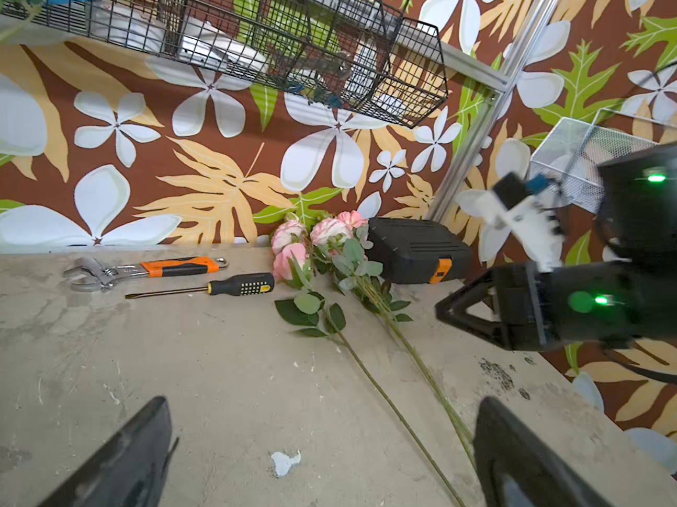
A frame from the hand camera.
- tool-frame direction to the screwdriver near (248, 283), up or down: down
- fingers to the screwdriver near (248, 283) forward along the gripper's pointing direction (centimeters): 34
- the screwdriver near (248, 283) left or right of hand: left
